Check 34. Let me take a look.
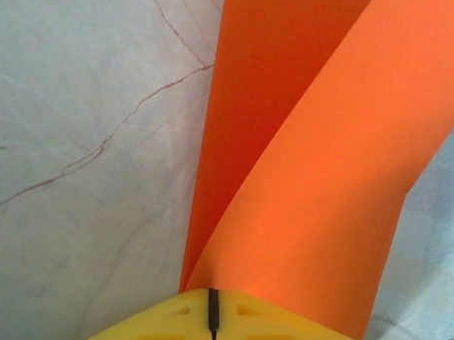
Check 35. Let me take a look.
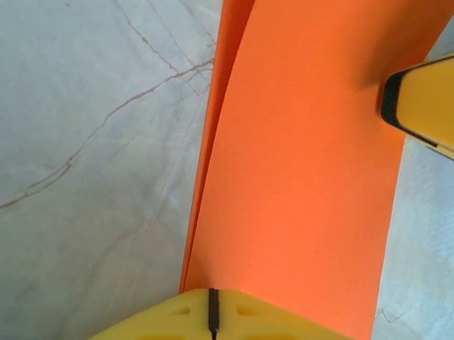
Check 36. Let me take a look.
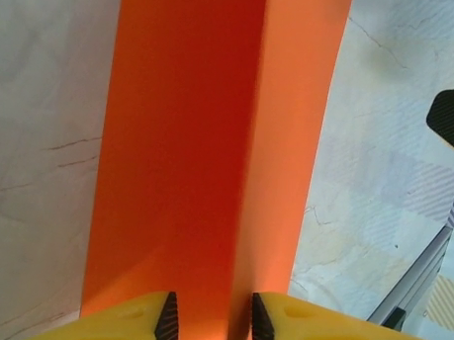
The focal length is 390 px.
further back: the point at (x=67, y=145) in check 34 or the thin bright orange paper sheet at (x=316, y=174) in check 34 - the thin bright orange paper sheet at (x=316, y=174) in check 34
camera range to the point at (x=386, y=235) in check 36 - 12.0 in
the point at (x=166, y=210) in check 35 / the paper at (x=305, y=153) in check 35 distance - 1.7 in
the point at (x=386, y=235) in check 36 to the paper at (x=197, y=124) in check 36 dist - 10.7 in
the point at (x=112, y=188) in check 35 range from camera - 2.8 in
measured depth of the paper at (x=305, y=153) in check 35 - 4.2 in
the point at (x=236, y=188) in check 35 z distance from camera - 3.6 in
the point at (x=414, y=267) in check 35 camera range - 7.3 in
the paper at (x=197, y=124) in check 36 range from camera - 3.0 in
